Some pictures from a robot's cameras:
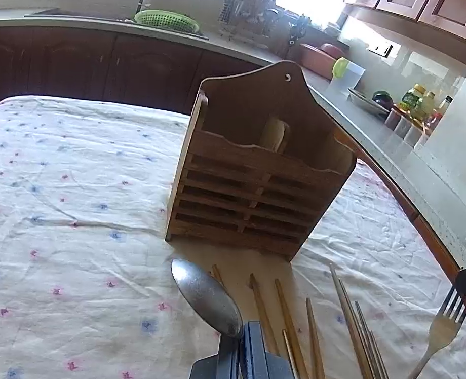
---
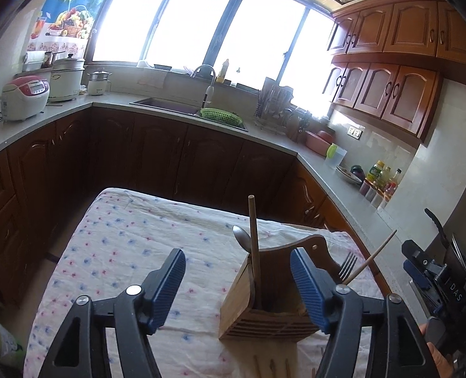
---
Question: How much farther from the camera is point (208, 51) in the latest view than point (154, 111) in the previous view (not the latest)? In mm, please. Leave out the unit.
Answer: 910

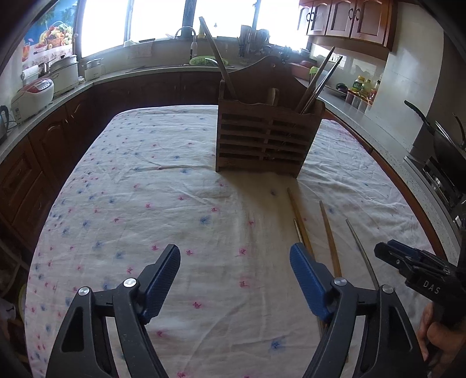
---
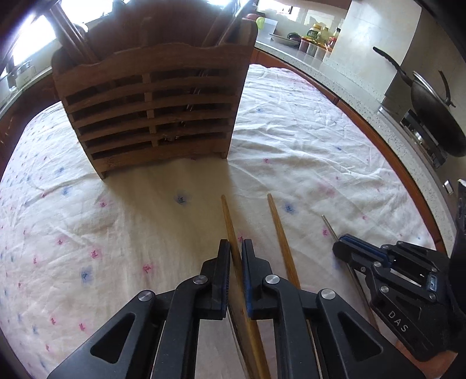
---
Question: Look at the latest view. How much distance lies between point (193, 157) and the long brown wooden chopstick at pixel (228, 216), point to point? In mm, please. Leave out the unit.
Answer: 73

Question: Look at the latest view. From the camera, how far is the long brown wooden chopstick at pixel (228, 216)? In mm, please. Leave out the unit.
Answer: 149

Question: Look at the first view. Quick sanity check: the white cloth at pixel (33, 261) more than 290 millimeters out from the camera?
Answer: no

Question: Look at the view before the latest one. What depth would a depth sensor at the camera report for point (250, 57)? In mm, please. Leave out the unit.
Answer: 1172

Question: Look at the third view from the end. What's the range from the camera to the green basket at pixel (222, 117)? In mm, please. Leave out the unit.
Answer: 1186

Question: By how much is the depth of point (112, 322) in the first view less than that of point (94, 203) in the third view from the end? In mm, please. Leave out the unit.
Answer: 159

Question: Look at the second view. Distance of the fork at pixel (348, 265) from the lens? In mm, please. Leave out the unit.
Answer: 220

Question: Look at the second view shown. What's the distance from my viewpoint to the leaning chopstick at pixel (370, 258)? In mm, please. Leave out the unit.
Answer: 195

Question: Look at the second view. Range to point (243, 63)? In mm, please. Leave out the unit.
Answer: 1514

